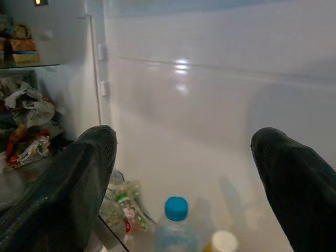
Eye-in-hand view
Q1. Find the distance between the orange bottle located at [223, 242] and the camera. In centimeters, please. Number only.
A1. 23.8

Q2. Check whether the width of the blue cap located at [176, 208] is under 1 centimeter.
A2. no

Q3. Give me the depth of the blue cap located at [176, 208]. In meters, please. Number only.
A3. 0.262

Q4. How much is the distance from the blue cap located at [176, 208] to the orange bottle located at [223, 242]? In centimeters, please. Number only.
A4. 6.4

